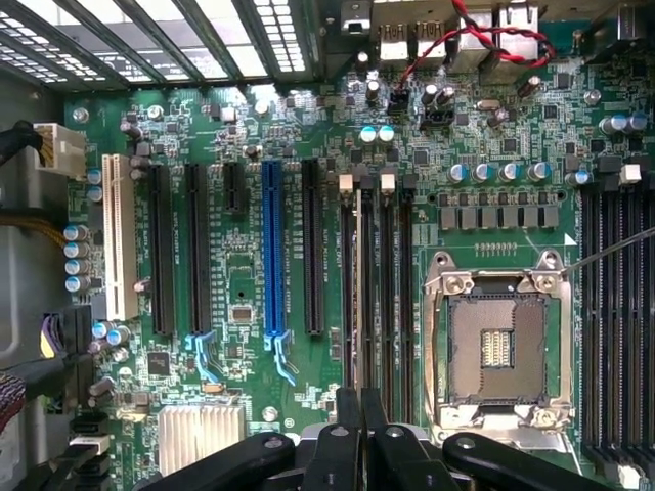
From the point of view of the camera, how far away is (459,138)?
21.0 cm

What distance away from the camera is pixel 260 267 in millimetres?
218

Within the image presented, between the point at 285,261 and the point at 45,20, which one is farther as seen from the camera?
the point at 285,261

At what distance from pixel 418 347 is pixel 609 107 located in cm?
15.9

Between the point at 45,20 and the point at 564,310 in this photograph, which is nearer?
the point at 45,20

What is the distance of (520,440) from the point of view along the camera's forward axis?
20.3cm

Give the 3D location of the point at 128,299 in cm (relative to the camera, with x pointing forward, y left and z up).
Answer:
(21.0, 10.4, -2.6)

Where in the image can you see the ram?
[358,292]

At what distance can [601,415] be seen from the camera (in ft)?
0.688

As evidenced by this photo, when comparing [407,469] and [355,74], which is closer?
[407,469]

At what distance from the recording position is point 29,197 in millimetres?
206

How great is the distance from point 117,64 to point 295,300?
0.146 meters

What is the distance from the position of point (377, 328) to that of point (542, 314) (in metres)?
0.087

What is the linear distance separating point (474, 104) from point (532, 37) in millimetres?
40

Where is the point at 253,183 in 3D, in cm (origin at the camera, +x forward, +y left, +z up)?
(21.7, 3.9, 3.6)

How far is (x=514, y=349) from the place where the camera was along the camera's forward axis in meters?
0.210

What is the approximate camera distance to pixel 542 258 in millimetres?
209

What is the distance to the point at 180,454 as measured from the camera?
215 mm
